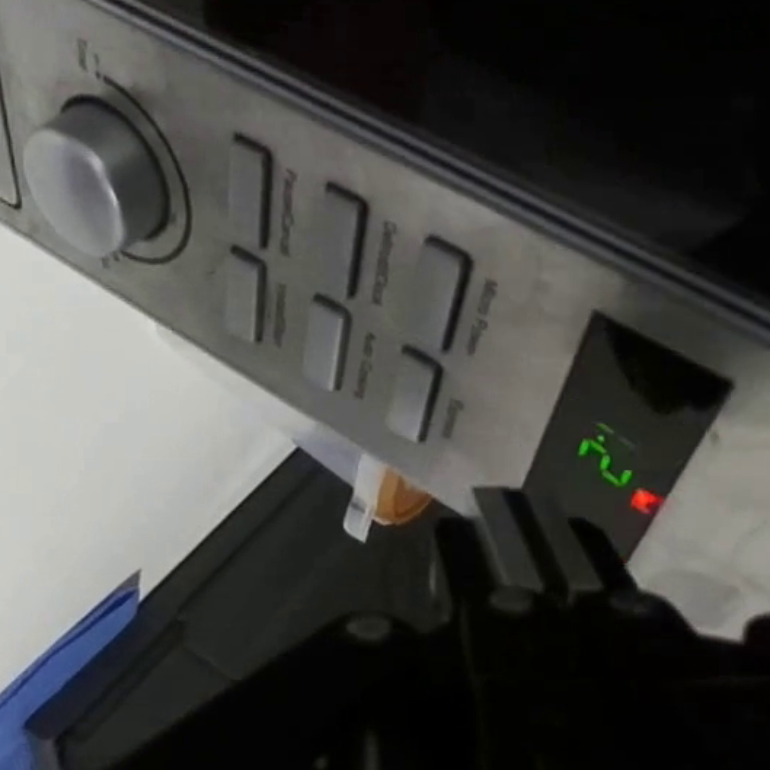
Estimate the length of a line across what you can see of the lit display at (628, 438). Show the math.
True size: about 2.4 cm
Endpoints: (559, 398), (682, 471)
Size in pixels = sqrt((682 - 559)^2 + (471 - 398)^2) = 143 px
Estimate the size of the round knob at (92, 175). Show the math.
True size: about 3.1 cm
Endpoints: (47, 121), (145, 239)
Size in pixels = sqrt((145 - 47)^2 + (239 - 121)^2) = 153 px
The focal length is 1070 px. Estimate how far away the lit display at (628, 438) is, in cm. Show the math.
Distance = focal length * true size / size in pixels = 1070 * 2.4 / 143 = 18.0 cm
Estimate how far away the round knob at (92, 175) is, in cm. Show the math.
Distance = focal length * true size / size in pixels = 1070 * 3.1 / 153 = 21.7 cm
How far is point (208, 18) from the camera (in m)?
0.19
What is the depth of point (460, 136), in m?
0.17
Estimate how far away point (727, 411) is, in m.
0.17
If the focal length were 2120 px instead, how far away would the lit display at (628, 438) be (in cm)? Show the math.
Distance = focal length * true size / size in pixels = 2120 * 2.4 / 143 = 35.6 cm
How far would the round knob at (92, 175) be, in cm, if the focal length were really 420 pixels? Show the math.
Distance = focal length * true size / size in pixels = 420 * 3.1 / 153 = 8.5 cm
